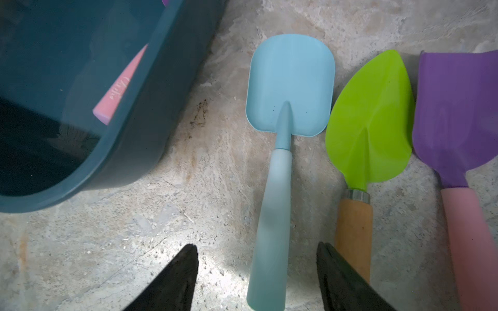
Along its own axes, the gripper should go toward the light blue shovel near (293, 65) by thirty-five millimetres to the right and eighty-five millimetres up.
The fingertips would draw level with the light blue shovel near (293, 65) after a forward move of one hundred eleven millimetres.
